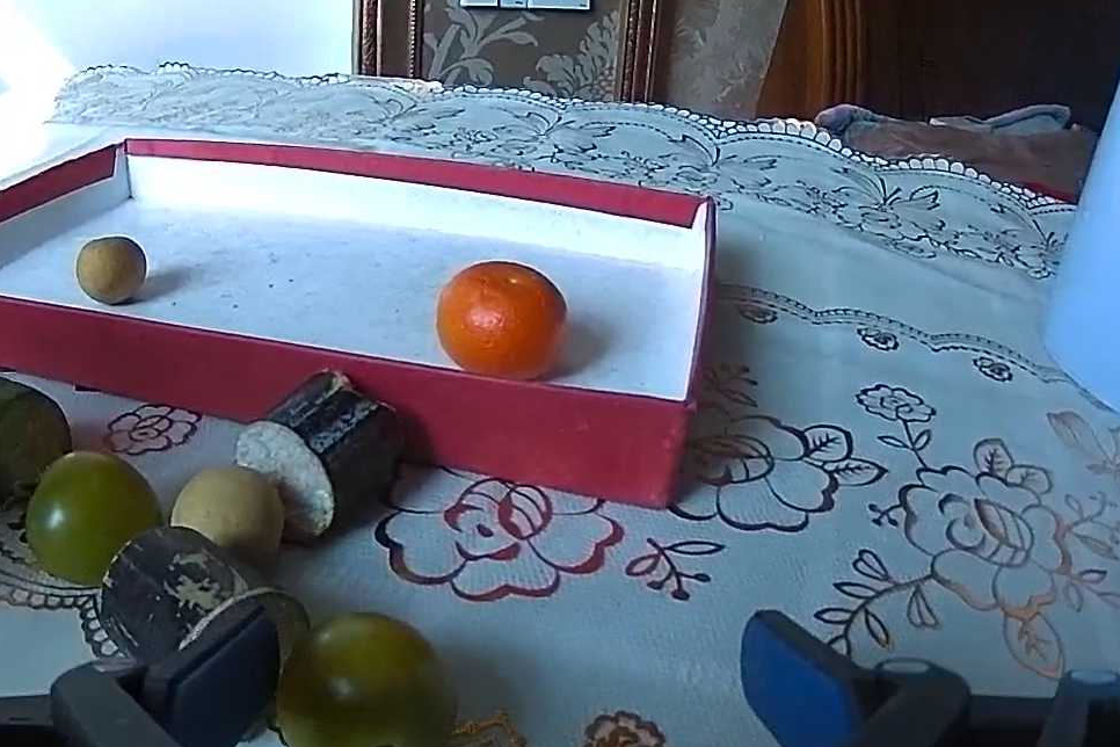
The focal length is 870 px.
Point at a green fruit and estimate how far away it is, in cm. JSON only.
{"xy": [364, 703], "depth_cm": 14.4}
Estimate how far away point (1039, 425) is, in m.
0.285
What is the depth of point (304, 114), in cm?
61.9
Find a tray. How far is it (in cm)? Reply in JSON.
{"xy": [293, 263], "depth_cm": 36.5}
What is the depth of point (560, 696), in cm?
18.0
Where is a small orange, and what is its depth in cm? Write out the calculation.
Pixel: (500, 311)
Edge pixels: (437, 308), (565, 329)
Size in the image = sqrt((565 - 437)^2 + (329 - 308)^2) = 130 px
Real size ≈ 4.1 cm
Distance = focal length * real size / size in the image = 870 * 4.1 / 130 = 27.4 cm
